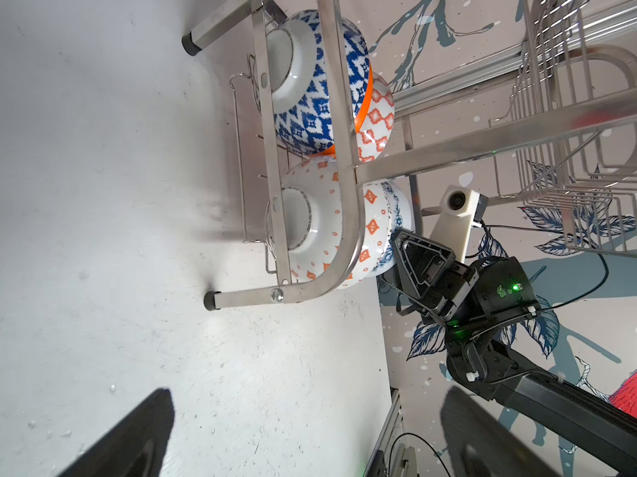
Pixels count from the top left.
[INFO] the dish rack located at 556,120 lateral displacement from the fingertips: 117 mm right
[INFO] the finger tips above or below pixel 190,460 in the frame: above
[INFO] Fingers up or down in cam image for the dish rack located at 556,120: up
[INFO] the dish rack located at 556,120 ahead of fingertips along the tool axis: 74 mm
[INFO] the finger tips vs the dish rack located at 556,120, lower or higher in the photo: lower
